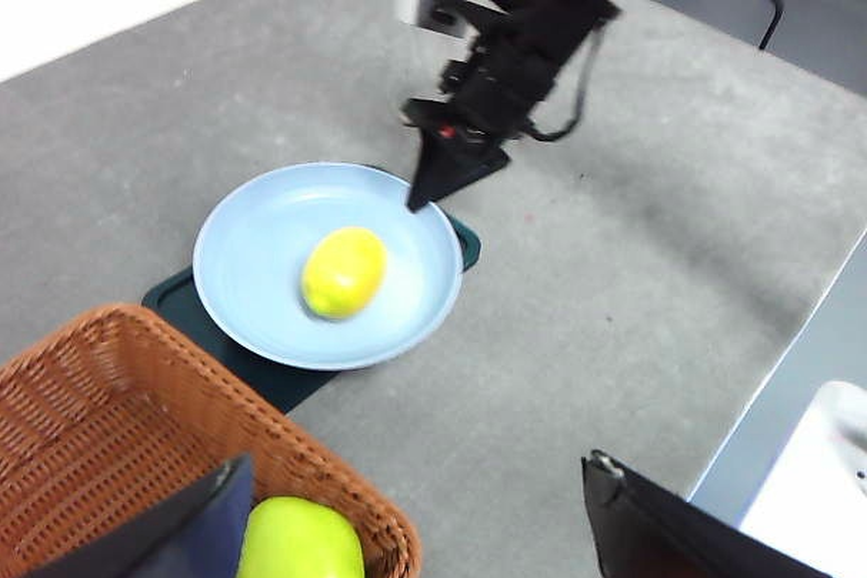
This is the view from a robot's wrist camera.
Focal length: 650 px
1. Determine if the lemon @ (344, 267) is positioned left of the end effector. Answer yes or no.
yes
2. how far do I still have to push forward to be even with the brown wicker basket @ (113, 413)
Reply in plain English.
For the fingertips to be even with the brown wicker basket @ (113, 413), the arm must advance 30.8 centimetres.
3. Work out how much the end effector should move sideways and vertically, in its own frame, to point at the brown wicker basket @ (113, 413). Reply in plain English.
In the end effector's frame, pointing the fingers straight at the brown wicker basket @ (113, 413) calls for a shift of 22.1 centimetres left and 14.0 centimetres down.
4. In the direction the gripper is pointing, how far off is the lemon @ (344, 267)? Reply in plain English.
The approach-axis offset between the TCP and the lemon @ (344, 267) is 39.0 centimetres.
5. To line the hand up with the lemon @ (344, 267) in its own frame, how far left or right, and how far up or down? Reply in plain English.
The in-plane displacement from the gripper axis to the lemon @ (344, 267) amounts to 6.0 centimetres left and 5.2 centimetres down.
